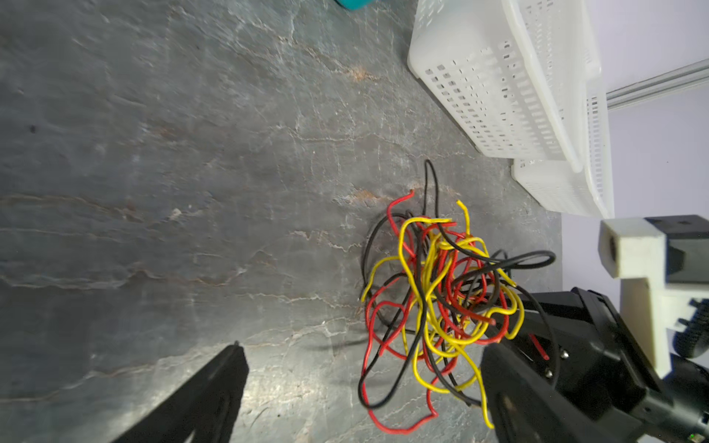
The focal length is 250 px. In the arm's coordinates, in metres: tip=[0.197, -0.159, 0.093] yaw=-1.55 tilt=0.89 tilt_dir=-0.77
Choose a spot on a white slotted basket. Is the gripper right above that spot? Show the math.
White slotted basket: pixel (496, 54)
Going straight down, the gripper lands at: (269, 318)
Error right in the picture ≈ 0.132 m
Error up in the picture ≈ 0.179 m
Picture right, in the arm's axes = (cos(yaw), sin(yaw)) = (cos(-1.55), sin(-1.55)) = (0.021, -1.000)
Picture up, in the arm's axes = (-sin(yaw), cos(yaw)) = (1.000, 0.021)
Move = error right * picture right + error up * picture up = 0.132 * (0.021, -1.000) + 0.179 * (1.000, 0.021) = (0.182, -0.128) m
New position = tip + move = (0.197, -0.159) + (0.182, -0.128) = (0.379, -0.287) m
Length of the move = sqrt(0.182^2 + (-0.128)^2) = 0.223 m
Lined up (within 0.02 m)? 0.223 >= 0.02, so no
